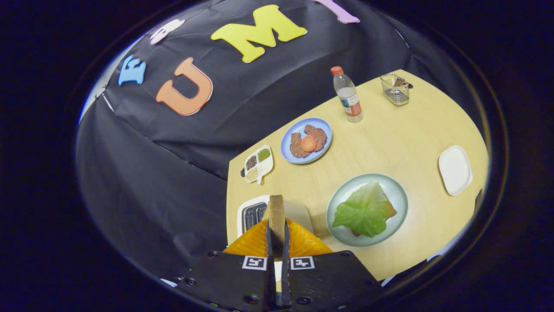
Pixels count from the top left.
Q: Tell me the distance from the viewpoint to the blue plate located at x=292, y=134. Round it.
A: about 55 cm
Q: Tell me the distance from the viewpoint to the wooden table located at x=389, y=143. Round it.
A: about 32 cm
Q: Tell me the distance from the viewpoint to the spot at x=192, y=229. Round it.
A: about 66 cm
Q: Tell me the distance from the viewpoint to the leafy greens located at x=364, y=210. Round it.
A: about 26 cm
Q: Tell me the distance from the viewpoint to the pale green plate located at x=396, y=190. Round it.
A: about 24 cm
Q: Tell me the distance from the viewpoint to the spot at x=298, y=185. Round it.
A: about 44 cm
